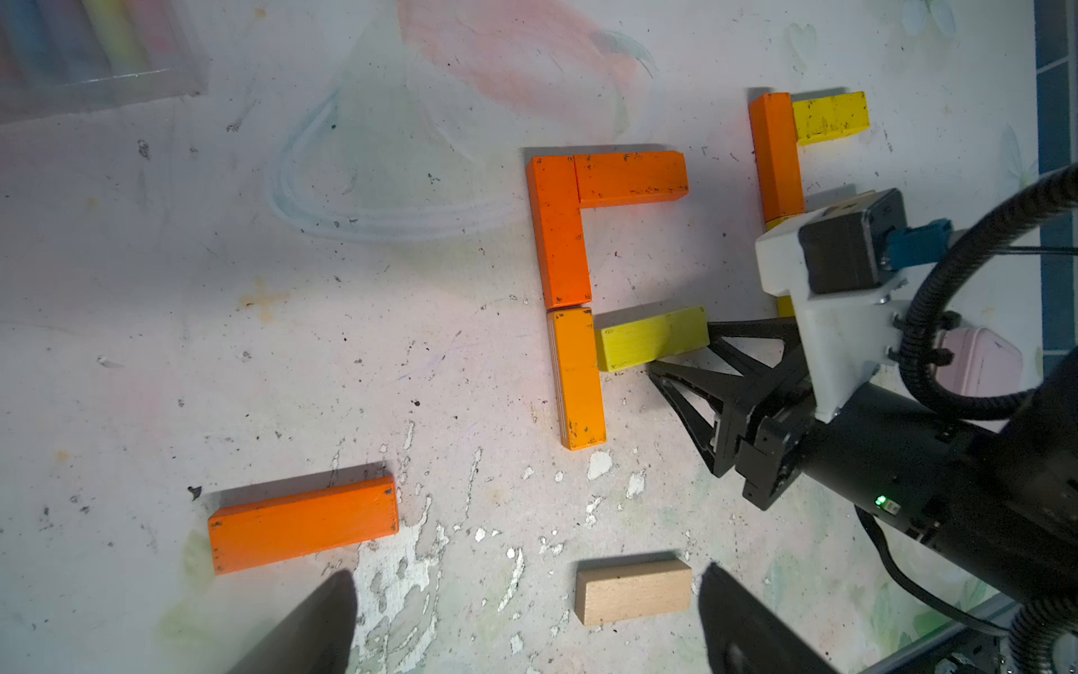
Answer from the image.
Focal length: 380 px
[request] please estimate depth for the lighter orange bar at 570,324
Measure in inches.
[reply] Its depth is about 9.7 inches.
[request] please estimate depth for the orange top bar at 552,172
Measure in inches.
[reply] Its depth is about 9.4 inches.
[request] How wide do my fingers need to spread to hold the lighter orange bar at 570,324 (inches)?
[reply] Roughly 1.2 inches.
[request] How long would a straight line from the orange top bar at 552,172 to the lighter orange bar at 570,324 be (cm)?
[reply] Roughly 9.1 centimetres in a straight line.
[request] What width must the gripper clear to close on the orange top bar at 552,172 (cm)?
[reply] Somewhere near 3.1 centimetres.
